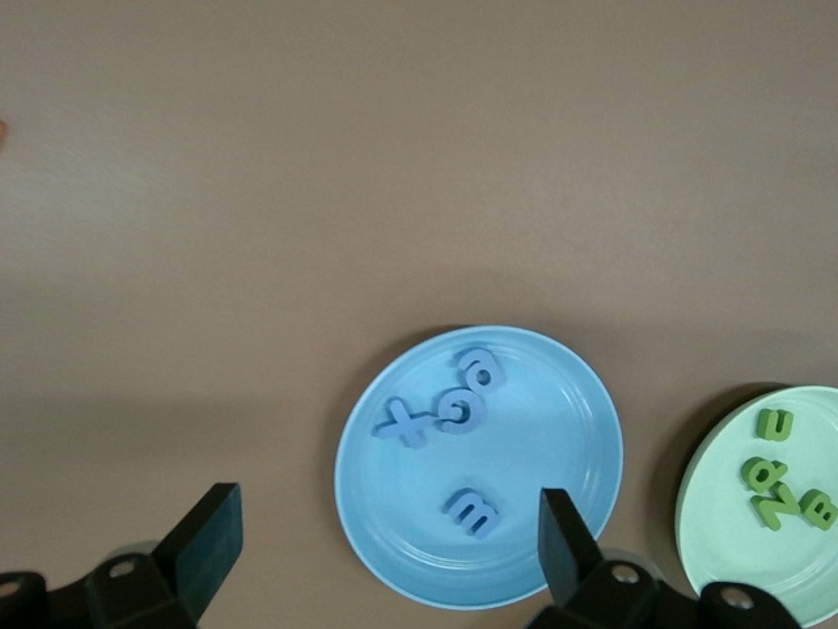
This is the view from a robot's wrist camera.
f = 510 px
Operator: How much is the width of the blue D-like letter at (461,406)?
Robot: About 31 millimeters.
Operator: Give an estimate of the distance between the blue D-like letter at (461,406) and the blue plate at (545,429).
Robot: About 64 millimeters.
Operator: The blue plate at (545,429) is how far from the camera?
Robot: About 360 millimeters.
